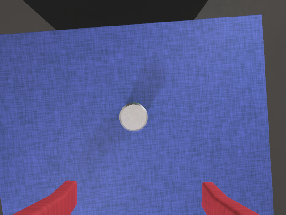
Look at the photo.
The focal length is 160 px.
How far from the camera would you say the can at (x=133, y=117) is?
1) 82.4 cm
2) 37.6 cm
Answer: 2
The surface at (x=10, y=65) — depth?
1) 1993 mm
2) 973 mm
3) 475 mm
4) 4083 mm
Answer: 3
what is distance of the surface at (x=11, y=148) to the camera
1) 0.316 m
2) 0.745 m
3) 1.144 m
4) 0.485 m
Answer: 4
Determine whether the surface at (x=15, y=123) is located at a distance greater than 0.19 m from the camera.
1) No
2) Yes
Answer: 2
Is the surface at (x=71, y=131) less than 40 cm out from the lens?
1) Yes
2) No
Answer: 2
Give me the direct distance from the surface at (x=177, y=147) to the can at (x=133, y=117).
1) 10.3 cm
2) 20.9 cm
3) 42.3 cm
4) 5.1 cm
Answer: 2
